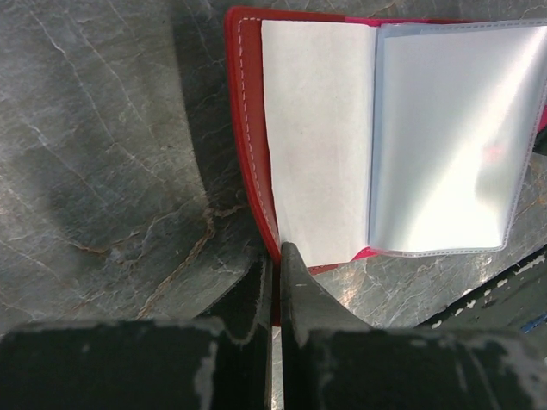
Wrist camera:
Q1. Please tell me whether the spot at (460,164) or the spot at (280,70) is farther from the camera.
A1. The spot at (460,164) sits farther back.

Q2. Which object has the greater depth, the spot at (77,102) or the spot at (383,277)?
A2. The more distant is the spot at (383,277).

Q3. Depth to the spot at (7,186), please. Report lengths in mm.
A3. Depth: 106 millimetres.

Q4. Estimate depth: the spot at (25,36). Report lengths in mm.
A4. Approximately 99 millimetres.

